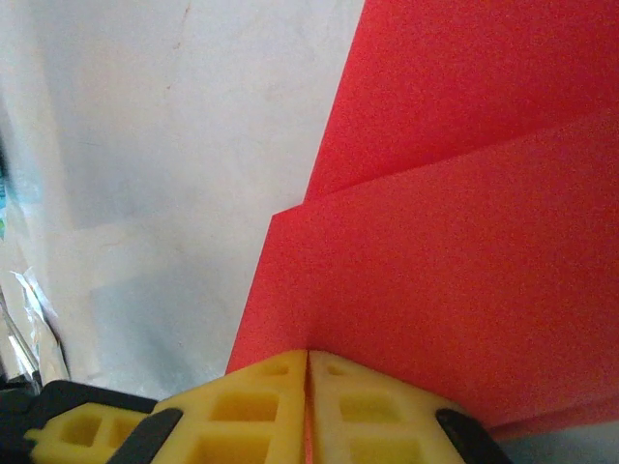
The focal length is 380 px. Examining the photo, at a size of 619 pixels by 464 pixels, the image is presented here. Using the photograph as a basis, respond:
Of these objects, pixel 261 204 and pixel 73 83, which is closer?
pixel 261 204

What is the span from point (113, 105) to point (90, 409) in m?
0.106

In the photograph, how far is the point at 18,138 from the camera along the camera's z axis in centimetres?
25.2

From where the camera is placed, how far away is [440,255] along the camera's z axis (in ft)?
0.211

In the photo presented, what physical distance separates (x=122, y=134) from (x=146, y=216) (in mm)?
31

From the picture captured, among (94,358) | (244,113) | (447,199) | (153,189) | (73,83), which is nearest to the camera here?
(447,199)

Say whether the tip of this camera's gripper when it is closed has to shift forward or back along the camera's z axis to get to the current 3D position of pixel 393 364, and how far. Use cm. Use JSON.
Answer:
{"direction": "back", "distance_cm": 1.9}

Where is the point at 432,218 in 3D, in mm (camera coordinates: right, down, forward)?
(21, -2, 64)

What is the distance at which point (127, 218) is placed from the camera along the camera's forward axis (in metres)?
0.155

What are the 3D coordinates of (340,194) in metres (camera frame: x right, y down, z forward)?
(0.007, -0.007, 0.075)

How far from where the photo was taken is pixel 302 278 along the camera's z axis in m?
0.087

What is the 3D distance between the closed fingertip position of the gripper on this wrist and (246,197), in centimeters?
4.6

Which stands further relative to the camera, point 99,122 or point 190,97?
point 99,122

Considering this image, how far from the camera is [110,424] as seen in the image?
0.123 metres

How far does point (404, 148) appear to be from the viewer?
2.56 inches

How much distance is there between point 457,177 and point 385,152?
1.4cm

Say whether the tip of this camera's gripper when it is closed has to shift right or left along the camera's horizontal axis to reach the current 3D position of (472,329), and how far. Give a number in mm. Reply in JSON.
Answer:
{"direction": "right", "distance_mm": 26}

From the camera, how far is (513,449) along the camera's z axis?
0.207ft

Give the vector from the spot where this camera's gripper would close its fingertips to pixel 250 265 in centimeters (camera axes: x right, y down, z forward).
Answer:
(-1.7, -2.5, 0.9)

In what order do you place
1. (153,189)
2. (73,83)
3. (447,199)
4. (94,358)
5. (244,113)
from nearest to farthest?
(447,199) < (244,113) < (153,189) < (73,83) < (94,358)

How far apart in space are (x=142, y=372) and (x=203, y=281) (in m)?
0.102

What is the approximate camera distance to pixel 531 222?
54 millimetres

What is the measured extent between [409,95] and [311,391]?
0.193 ft

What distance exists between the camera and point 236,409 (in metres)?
0.072

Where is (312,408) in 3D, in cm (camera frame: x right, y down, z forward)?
(0.1, 3.4, 7.3)

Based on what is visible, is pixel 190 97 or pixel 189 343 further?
pixel 189 343

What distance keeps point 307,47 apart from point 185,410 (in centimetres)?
6.9
